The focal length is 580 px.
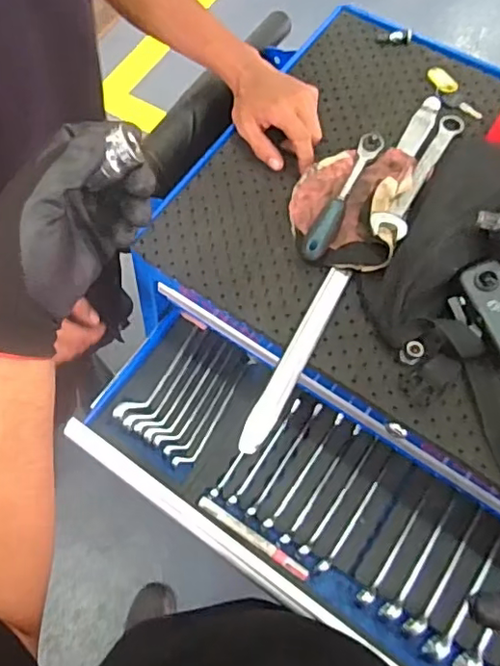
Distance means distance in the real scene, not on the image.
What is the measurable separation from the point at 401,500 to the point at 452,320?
0.750 feet

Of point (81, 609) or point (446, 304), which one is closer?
point (446, 304)

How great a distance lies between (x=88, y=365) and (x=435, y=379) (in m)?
1.06

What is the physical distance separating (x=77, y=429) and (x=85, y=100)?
0.39 meters

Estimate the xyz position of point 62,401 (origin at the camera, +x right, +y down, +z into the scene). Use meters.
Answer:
(-0.481, 0.175, 1.431)

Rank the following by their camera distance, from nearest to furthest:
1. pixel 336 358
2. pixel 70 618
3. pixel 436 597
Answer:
pixel 336 358 < pixel 436 597 < pixel 70 618

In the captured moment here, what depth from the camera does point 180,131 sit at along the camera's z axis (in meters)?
0.74

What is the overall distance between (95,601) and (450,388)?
3.666ft

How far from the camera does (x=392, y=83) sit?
754mm

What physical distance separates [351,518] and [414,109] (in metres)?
0.48

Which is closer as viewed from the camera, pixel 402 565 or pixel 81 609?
pixel 402 565

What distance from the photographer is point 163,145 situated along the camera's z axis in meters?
0.73

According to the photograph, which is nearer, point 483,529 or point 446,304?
point 446,304

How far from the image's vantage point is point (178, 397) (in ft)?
2.40

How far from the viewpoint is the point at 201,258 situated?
2.081 feet

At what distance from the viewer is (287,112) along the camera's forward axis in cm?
65.1

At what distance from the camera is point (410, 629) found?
661mm

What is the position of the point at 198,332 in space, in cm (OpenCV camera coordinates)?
(-7.0, -0.1, 76.2)

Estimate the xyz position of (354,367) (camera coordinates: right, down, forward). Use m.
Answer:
(0.098, 0.033, 0.597)

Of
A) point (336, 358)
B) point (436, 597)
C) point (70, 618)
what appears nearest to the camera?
point (336, 358)

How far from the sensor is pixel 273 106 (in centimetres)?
65.2

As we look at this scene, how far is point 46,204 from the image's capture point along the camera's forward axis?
32.1 centimetres

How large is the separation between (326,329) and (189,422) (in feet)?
0.72
